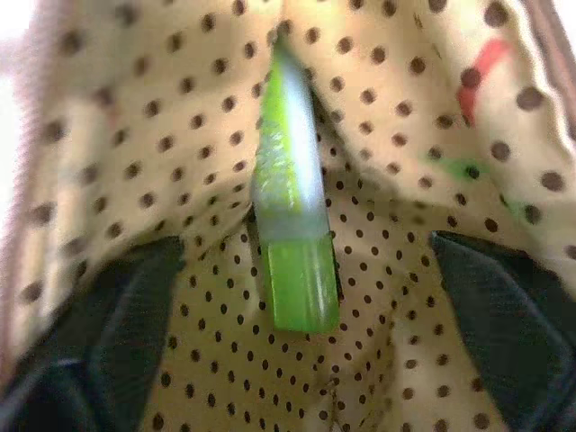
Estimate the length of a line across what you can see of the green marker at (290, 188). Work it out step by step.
Real size: about 2.3 cm
Endpoints: (253, 193), (323, 184)
Size in the image = sqrt((323 - 253)^2 + (193 - 184)^2) = 71 px
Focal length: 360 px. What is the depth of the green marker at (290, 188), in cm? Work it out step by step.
Depth = focal length * real size / size in the image = 360 * 2.3 / 71 = 11.7 cm
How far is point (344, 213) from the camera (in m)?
0.14
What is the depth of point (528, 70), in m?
0.06
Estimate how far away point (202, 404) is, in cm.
11.1
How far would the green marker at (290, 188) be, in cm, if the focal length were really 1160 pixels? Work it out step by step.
Depth = focal length * real size / size in the image = 1160 * 2.3 / 71 = 37.6 cm
